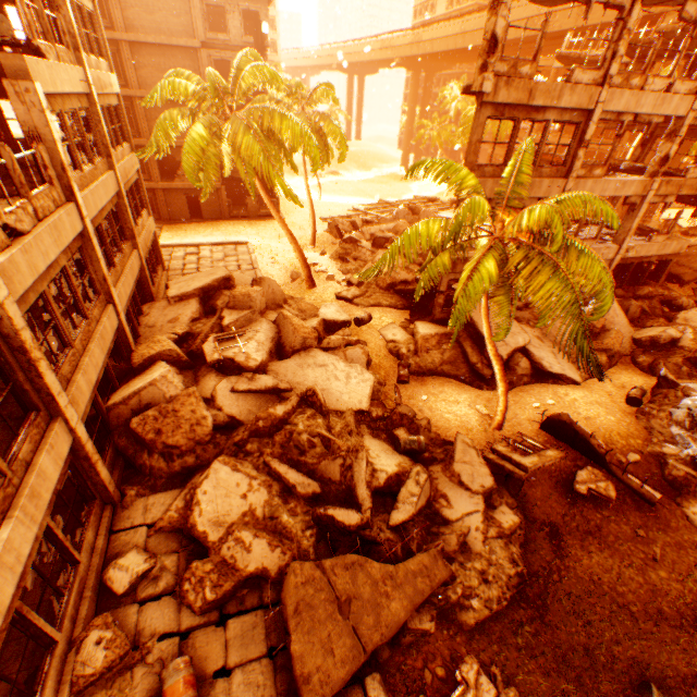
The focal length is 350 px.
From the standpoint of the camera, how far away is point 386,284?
19875 mm

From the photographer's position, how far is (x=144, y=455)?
31.8ft

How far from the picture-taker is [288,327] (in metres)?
13.6

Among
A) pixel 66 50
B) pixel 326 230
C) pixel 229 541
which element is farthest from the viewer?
pixel 326 230

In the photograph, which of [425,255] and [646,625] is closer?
[646,625]

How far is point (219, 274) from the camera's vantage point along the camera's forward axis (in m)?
15.5

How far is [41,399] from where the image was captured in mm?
6750

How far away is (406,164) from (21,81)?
71.7 meters

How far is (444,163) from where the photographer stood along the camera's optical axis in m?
8.59

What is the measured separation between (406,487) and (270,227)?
92.5 feet

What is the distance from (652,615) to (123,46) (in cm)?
3867

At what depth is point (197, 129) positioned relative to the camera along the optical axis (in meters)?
15.1

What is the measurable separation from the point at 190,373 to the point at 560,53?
31.4m

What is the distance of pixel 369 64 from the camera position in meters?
71.4

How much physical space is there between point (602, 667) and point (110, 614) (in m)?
10.6

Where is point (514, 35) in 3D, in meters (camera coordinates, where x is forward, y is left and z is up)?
(37.81, -18.02, 33.97)

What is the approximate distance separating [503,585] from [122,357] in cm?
1316

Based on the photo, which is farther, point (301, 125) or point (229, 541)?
point (301, 125)

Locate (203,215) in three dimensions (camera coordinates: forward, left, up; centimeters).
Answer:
(3150, 1314, 1206)

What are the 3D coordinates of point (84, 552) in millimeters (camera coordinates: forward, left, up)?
(7473, 5663, -4379)

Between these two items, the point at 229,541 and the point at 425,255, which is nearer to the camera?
the point at 229,541

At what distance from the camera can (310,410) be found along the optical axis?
37.1 feet

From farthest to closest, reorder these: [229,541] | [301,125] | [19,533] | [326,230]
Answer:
[326,230]
[301,125]
[229,541]
[19,533]
